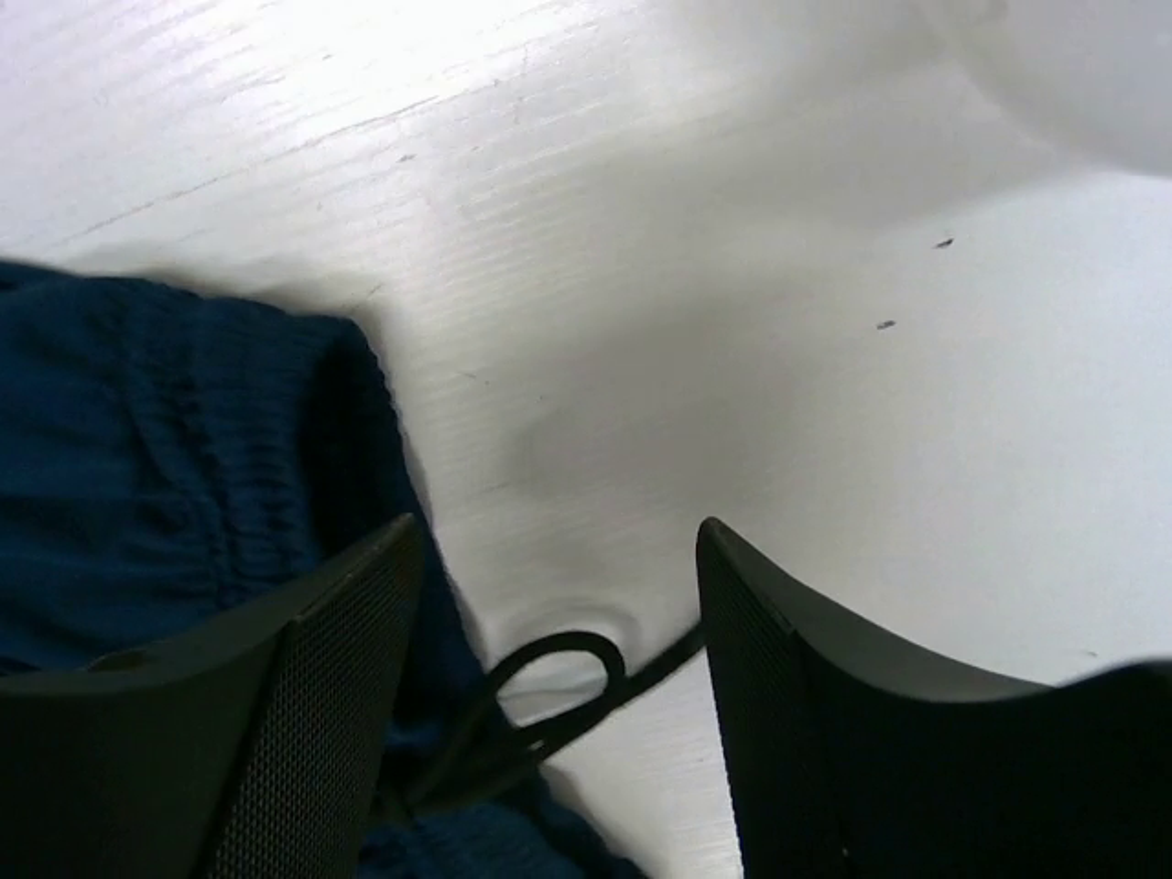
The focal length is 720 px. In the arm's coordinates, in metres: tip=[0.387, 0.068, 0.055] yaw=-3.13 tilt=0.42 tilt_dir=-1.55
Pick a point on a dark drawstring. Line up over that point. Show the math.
Dark drawstring: at (572, 726)
Going straight down, the gripper lands at: (564, 438)
Gap right in the picture: about 0.002 m
Gap up in the picture: about -0.097 m
Picture right, in the arm's axes = (cos(yaw), sin(yaw)) = (cos(-3.13), sin(-3.13)) = (-1.000, -0.012)
Picture up, in the arm's axes = (-sin(yaw), cos(yaw)) = (0.012, -1.000)
Move = gap right * picture right + gap up * picture up = 0.002 * (-1.000, -0.012) + (-0.097) * (0.012, -1.000) = (-0.003, 0.097) m
New position = tip + move = (0.387, 0.068) + (-0.003, 0.097) = (0.384, 0.165) m
Distance to move = sqrt((-0.003)^2 + 0.097^2) = 0.097 m
Already lined up (within 0.02 m)? 0.097 >= 0.02, so no
